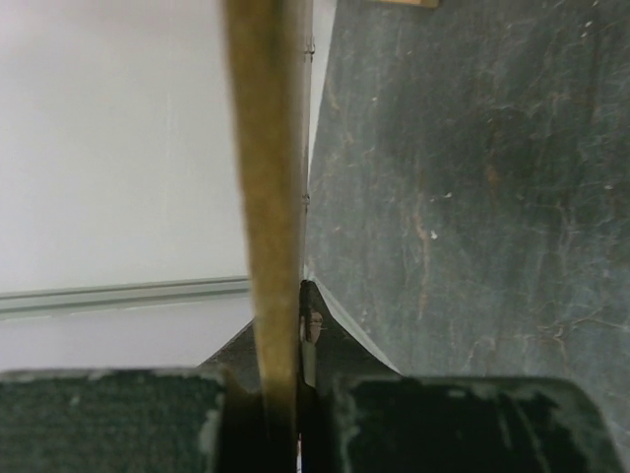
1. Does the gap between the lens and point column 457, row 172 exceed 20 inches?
No
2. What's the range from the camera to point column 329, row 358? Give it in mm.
Somewhere near 82 millimeters.
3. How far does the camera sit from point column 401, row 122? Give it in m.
Its depth is about 0.513 meters.
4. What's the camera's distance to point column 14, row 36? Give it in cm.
The depth is 51.8 centimeters.
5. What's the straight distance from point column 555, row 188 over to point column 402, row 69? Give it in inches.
approx 9.6 inches
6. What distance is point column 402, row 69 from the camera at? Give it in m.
Roughly 0.507 meters.
